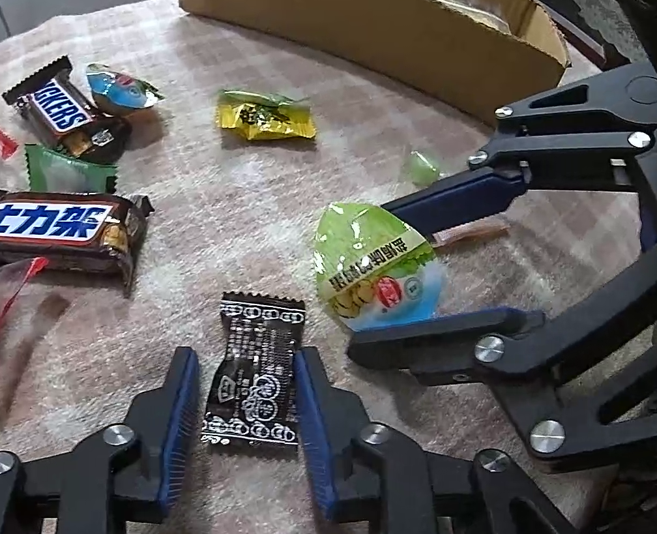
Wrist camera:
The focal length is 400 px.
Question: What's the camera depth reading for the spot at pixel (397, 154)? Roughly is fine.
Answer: Roughly 193 millimeters.

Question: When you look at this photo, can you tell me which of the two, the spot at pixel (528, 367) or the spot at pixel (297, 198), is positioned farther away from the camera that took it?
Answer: The spot at pixel (297, 198).

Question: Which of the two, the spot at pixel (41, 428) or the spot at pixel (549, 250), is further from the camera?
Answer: The spot at pixel (549, 250).

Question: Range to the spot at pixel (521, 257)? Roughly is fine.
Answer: Roughly 176 millimeters.

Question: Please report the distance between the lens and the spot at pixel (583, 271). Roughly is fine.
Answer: Roughly 184 millimeters.

